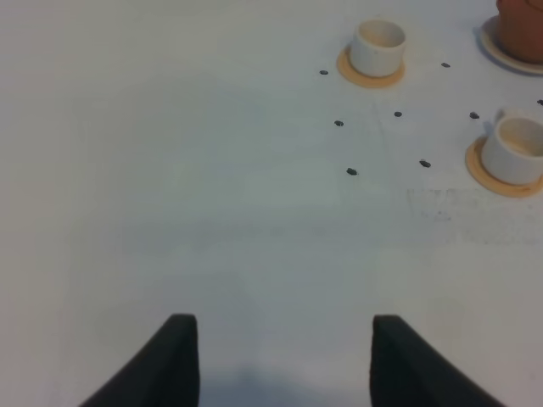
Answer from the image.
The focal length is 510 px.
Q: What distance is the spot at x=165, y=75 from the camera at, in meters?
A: From where the picture was taken, the spot at x=165, y=75 is about 0.482 m away.
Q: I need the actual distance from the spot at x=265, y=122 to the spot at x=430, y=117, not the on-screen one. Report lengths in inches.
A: Straight-line distance, the spot at x=265, y=122 to the spot at x=430, y=117: 5.7 in.
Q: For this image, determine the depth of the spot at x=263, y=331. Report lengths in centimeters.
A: The distance from the camera to the spot at x=263, y=331 is 32.2 cm.
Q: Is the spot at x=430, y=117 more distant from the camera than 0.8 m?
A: Nope
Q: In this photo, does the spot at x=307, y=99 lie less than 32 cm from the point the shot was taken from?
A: Nope
